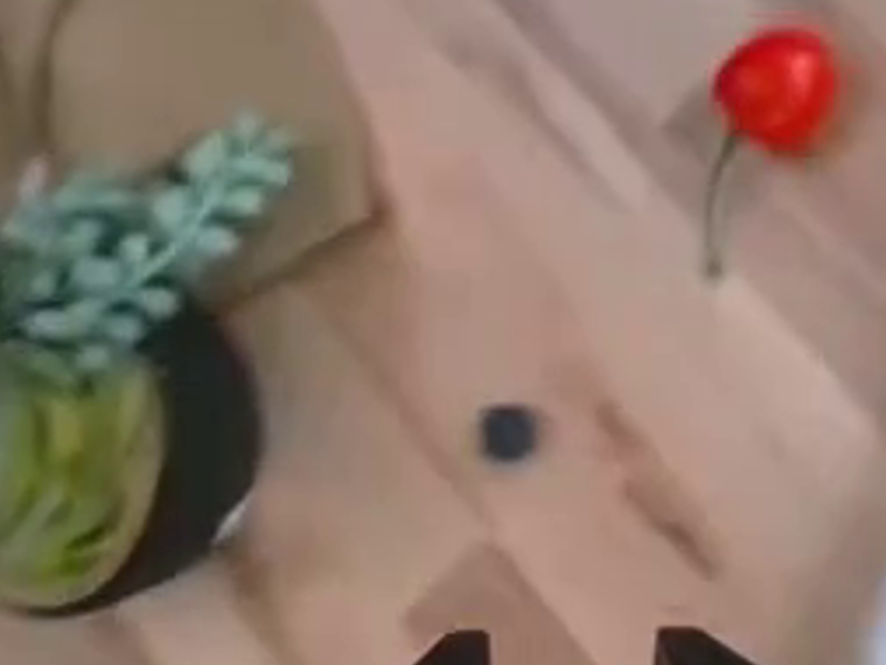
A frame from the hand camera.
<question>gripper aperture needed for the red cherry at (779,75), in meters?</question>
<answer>Close to 0.024 m.</answer>
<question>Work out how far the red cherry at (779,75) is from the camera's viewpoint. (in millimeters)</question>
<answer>About 237 mm.</answer>
